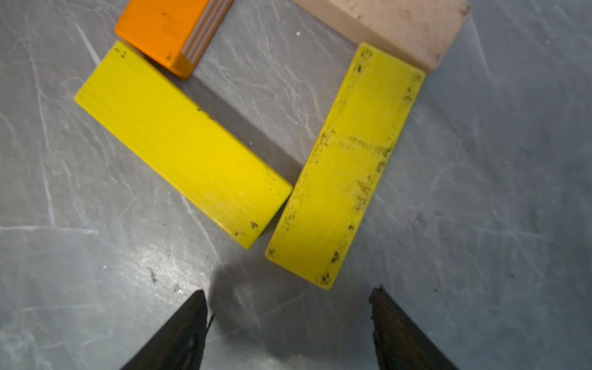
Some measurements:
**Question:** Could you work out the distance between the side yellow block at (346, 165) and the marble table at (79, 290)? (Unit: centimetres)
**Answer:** 12.9 centimetres.

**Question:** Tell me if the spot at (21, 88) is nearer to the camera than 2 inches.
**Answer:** Nope.

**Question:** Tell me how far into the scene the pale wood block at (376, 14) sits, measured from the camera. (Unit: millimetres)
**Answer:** 88 millimetres.

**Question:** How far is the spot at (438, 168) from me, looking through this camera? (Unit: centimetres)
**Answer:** 10.5 centimetres.

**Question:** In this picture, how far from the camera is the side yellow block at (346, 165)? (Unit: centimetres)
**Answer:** 8.9 centimetres.

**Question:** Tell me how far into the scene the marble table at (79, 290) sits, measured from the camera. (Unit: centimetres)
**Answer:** 10.2 centimetres.

